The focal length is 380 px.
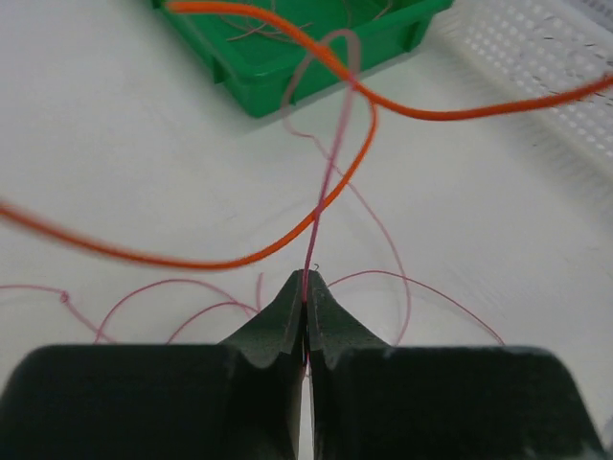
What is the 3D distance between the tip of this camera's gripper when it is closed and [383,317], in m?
0.134

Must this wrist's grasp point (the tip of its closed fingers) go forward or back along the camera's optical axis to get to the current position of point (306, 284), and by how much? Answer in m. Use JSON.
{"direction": "back", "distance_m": 0.022}

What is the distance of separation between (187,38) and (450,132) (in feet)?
0.863

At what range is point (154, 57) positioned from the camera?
0.361m

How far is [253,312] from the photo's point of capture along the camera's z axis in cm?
25.6

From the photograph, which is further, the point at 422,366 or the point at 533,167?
the point at 533,167

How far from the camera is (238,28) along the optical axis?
37.8 centimetres

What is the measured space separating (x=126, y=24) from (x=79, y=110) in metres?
0.122

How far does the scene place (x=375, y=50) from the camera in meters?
0.353

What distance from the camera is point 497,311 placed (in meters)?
0.270

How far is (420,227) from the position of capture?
297 mm

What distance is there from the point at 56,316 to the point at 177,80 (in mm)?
228

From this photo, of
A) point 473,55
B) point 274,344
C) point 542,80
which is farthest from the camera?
point 473,55

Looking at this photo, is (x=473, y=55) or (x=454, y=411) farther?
(x=473, y=55)

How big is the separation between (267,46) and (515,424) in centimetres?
39.9

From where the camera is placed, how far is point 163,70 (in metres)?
0.354

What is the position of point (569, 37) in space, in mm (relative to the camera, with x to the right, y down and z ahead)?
(244, -181, 322)

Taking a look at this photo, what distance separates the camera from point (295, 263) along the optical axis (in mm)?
275

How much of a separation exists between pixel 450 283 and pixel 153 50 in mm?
346

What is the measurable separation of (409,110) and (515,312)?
0.647 ft

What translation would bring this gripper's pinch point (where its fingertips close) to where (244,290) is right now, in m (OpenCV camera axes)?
(-0.034, 0.017, 0.113)

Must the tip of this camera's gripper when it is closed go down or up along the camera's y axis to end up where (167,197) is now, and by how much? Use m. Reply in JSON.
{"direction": "up", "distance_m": 0.050}

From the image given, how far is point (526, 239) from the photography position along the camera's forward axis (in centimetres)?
30.1

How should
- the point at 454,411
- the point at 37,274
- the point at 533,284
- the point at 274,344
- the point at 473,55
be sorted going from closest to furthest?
1. the point at 454,411
2. the point at 274,344
3. the point at 37,274
4. the point at 533,284
5. the point at 473,55

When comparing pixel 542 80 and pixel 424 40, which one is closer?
pixel 542 80

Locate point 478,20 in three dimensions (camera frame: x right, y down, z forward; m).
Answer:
(0.188, -0.227, 0.375)

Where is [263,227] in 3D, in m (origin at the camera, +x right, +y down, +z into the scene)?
(-0.025, -0.010, 0.286)
